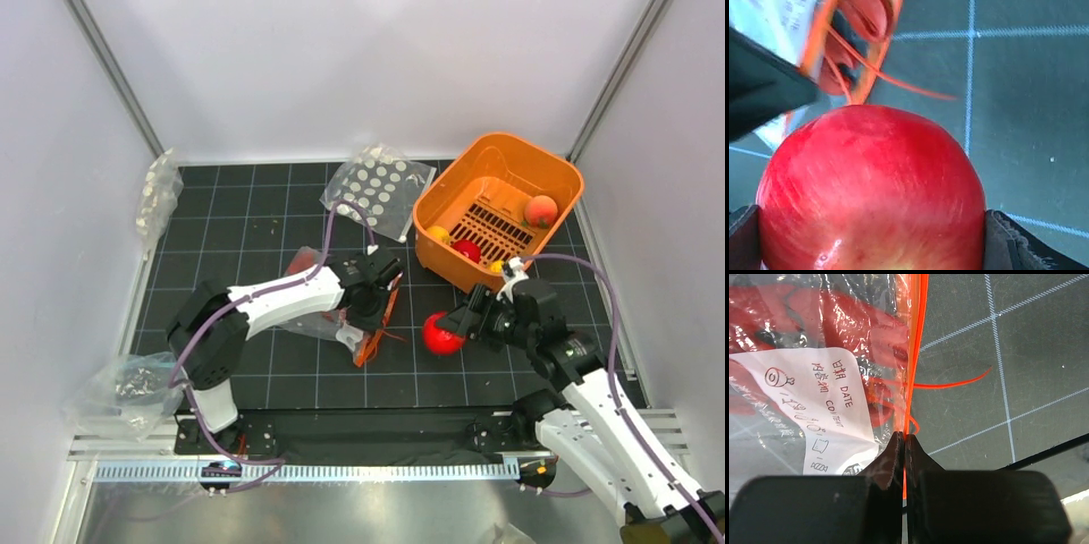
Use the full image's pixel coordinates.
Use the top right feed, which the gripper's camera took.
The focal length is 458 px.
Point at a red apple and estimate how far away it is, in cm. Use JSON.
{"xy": [868, 219], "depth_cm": 12.0}
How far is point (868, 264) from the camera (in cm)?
12.2
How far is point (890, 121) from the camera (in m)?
0.137
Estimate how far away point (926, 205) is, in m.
0.124
